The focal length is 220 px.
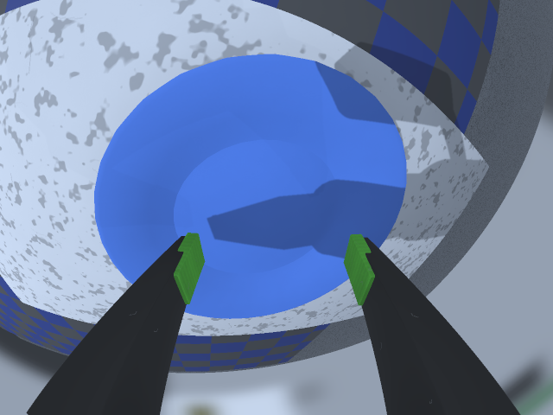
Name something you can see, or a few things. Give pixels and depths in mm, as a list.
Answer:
- plate [252,181]: 113 mm

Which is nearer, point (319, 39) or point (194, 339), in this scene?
point (319, 39)

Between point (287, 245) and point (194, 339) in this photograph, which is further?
point (194, 339)

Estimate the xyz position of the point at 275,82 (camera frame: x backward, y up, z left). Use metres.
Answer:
(-0.072, 0.047, 0.000)

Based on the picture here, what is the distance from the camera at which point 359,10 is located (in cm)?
7.1

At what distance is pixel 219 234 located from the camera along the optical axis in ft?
0.425

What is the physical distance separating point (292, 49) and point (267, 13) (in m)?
0.021

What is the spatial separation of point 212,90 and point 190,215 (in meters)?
0.072

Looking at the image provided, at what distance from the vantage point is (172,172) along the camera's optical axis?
0.308ft

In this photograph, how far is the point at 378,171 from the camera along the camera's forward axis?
4.51 inches

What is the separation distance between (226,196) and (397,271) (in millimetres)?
91

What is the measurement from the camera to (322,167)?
0.118 meters

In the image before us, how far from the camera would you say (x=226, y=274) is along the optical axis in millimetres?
153

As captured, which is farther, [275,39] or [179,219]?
[179,219]

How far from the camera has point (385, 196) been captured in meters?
0.126

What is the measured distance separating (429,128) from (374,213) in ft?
0.253

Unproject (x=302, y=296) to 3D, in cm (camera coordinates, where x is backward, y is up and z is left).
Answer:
(-17.2, -7.6, -2.2)

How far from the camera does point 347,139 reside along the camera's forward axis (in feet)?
0.334
